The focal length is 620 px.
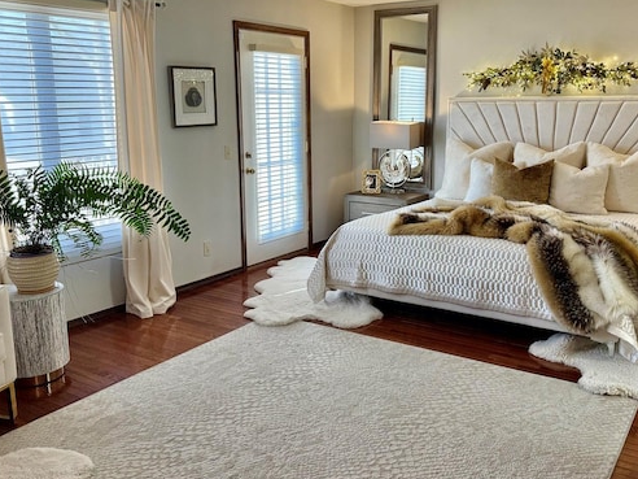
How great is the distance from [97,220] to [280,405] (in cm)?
205

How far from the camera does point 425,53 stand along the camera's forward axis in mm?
6032

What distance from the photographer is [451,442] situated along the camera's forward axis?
9.05 feet

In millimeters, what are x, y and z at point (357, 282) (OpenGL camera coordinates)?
(270, -298, -4341)

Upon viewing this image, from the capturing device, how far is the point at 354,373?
3.46 meters

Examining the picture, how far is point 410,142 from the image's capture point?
5.86 meters

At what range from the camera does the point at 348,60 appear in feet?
21.2

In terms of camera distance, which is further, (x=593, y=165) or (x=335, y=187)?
(x=335, y=187)

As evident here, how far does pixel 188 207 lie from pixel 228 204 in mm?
464

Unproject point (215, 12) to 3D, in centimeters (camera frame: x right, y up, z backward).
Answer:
(-82, 181, -493)

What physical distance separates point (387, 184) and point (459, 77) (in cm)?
130

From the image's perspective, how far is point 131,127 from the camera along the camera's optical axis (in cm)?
427

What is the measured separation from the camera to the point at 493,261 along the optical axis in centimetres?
378

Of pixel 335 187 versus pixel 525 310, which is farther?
pixel 335 187

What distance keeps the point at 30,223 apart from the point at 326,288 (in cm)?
196

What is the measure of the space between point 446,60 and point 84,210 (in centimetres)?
362

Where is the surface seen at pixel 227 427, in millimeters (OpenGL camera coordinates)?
(-422, -872, -2935)

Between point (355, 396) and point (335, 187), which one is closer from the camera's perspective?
point (355, 396)

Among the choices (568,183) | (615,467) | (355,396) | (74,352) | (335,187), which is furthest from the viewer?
(335,187)

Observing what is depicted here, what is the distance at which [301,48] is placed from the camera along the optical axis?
19.1ft

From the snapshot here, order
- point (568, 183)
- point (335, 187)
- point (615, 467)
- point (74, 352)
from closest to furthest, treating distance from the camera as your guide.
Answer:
point (615, 467) < point (74, 352) < point (568, 183) < point (335, 187)

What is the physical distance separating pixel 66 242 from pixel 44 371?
109 cm

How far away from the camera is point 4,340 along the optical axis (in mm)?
2977
